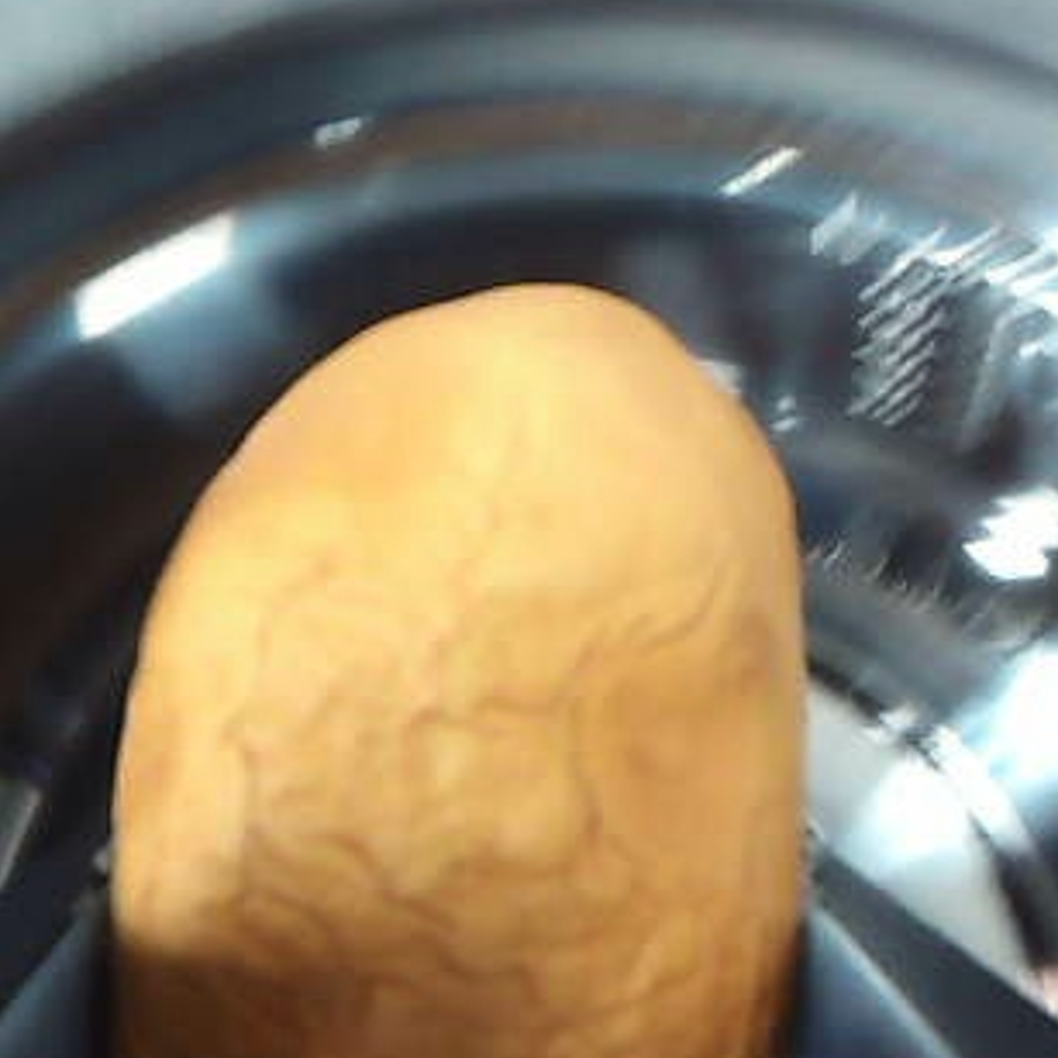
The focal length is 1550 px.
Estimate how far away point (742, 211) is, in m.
0.182
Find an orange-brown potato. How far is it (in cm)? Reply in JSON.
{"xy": [463, 763], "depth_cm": 9.3}
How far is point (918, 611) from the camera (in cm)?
21.8
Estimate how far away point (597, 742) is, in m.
0.095
